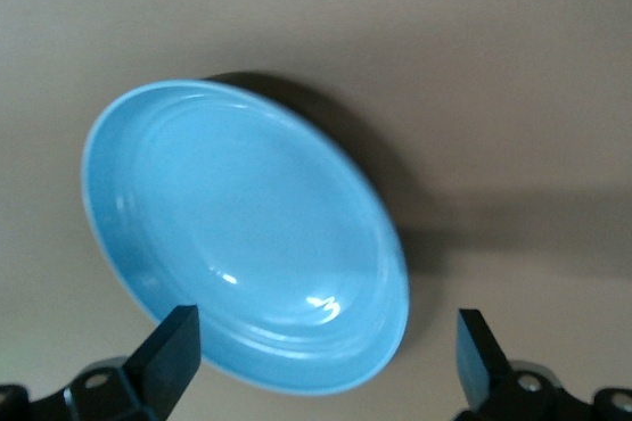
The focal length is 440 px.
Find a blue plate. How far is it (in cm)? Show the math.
Position in the image: (226, 207)
Edge pixels: (99, 117), (395, 348)
Size in the image = √((395 − 99)² + (348 − 117)²) = 375 px
Real size ≈ 19.1 cm
Depth = focal length × real size / size in the image = 440 × 19.1 / 375 = 22.4 cm
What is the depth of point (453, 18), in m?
0.173
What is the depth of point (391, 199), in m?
0.217
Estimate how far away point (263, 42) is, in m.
0.205
